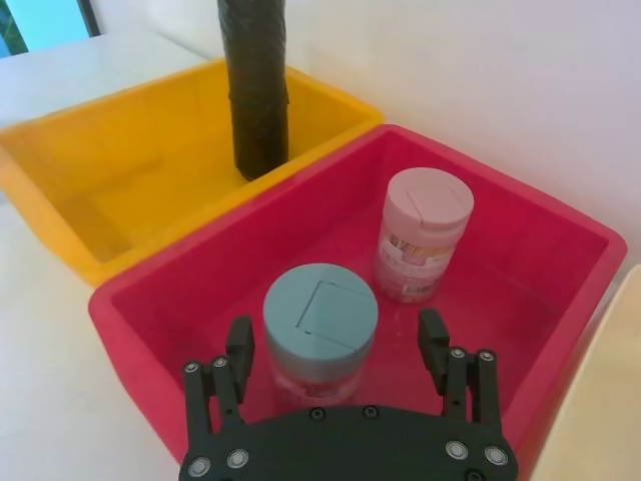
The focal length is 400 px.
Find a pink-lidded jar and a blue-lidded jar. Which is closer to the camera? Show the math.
Pink-lidded jar: at (422, 232), depth ≈ 21.3 cm
Blue-lidded jar: at (321, 328), depth ≈ 16.0 cm
Comparison: 16.0 < 21.3
Closer: blue-lidded jar
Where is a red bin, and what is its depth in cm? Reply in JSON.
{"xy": [511, 291], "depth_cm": 27.2}
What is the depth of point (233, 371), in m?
0.147
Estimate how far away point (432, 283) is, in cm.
24.8
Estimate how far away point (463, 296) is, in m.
0.270
